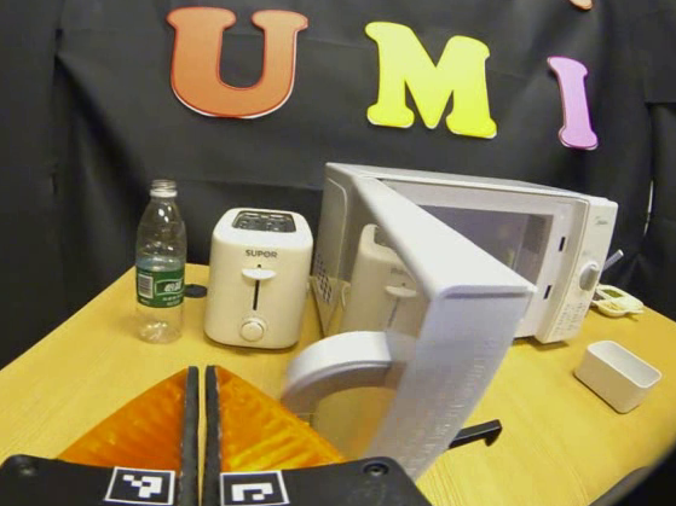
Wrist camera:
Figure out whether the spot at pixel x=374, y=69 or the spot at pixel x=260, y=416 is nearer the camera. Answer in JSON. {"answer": "spot at pixel x=260, y=416"}
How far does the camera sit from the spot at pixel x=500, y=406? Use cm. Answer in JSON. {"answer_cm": 36.1}
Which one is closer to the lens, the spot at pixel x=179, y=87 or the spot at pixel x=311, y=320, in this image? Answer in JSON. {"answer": "spot at pixel x=311, y=320"}
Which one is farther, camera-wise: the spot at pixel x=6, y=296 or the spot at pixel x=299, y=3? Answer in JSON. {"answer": "spot at pixel x=299, y=3"}
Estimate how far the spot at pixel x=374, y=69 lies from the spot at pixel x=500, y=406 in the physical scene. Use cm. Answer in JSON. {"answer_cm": 74.5}
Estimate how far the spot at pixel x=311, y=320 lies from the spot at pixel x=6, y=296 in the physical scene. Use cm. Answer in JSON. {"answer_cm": 60.0}
